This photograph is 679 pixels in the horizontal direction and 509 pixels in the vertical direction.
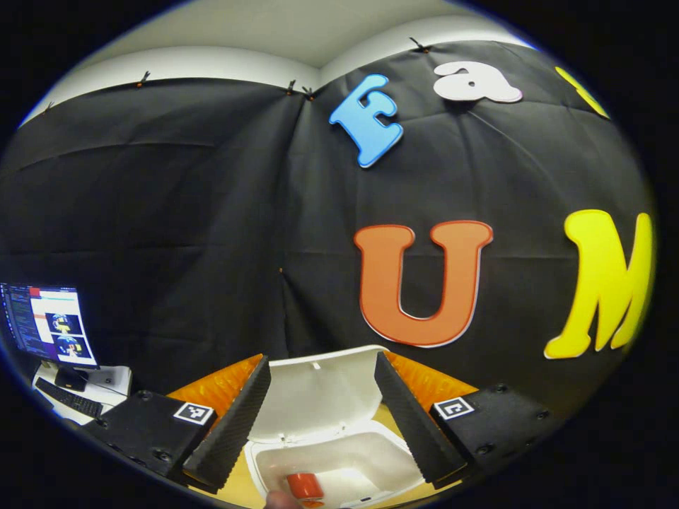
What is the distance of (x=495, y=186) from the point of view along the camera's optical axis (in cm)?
34.1

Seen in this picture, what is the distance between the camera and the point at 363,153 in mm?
570

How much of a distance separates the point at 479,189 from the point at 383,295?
32.8 centimetres

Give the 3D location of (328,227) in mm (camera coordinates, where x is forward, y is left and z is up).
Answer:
(621, 30, 86)

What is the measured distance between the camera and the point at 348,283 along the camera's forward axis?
1.841 ft

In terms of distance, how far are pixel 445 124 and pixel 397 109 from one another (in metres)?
0.155

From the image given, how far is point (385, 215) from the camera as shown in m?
0.514

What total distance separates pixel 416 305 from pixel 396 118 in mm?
533

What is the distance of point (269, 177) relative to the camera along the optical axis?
674mm

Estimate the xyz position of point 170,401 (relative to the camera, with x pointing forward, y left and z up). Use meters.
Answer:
(0.053, 0.068, -0.069)

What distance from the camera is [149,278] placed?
0.508 m

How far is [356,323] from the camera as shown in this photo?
1.751 ft

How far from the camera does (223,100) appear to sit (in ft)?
1.781

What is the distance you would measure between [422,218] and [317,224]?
0.310 metres

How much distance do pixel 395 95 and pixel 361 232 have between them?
0.476m

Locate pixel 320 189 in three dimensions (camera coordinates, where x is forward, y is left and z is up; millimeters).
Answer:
(652, 56, 221)

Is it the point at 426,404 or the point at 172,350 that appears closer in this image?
the point at 426,404

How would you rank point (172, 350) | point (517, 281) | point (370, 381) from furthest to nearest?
point (172, 350) > point (517, 281) > point (370, 381)

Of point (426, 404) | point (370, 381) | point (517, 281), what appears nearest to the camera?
point (426, 404)

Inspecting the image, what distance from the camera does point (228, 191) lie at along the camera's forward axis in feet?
2.021

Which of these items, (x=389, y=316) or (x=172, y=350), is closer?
(x=389, y=316)

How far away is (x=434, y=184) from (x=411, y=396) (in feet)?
1.520
